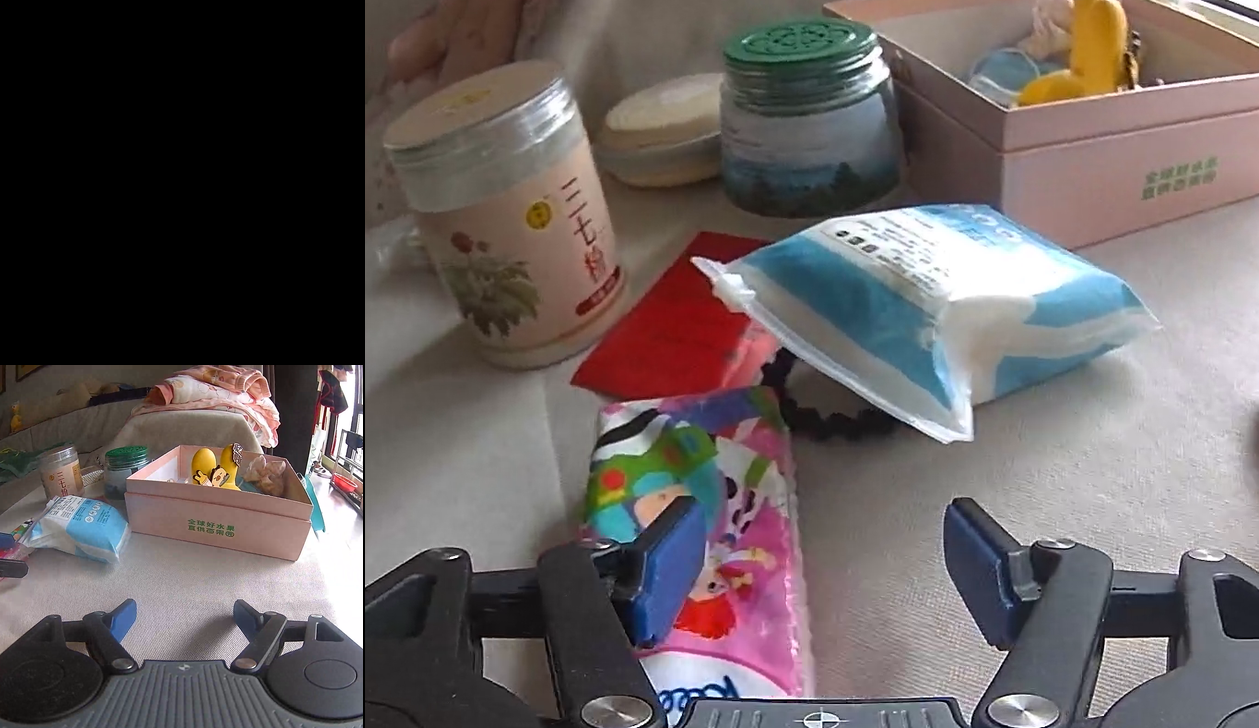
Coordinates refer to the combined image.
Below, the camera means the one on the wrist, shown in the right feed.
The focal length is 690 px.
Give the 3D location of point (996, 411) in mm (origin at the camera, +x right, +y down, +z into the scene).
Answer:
(59, 15, 217)

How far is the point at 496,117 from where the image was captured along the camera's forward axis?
19.7 centimetres

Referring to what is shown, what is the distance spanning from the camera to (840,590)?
17.7 centimetres

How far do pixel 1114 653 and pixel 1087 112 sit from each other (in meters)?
0.189

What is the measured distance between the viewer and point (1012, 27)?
0.402 metres

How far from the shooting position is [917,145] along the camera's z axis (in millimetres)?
297

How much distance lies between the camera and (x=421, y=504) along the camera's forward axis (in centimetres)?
21.1

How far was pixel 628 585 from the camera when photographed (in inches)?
3.81

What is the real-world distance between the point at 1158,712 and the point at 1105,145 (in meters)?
0.236

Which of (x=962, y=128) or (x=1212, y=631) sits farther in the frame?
(x=962, y=128)

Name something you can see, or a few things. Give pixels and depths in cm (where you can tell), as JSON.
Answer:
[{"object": "pink cartoon tissue pack", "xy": [717, 512]}, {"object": "black bead bracelet", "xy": [845, 425]}, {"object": "round cream case", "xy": [661, 128], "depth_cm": 31.9}, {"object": "green-lidded jar", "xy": [808, 124], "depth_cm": 25.9}, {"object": "beige-labelled jar", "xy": [514, 217], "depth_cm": 21.6}, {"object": "red envelope", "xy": [670, 327], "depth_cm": 26.1}]

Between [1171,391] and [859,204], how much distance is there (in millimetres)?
144

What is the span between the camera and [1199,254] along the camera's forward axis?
26.6cm

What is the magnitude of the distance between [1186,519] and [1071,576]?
11.4 centimetres

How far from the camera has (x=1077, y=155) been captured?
0.798ft

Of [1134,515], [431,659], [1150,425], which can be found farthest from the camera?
[1150,425]

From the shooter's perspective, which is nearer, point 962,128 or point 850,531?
point 850,531

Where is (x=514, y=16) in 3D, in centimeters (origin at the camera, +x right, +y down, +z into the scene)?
(-20.6, -23.7, 40.1)
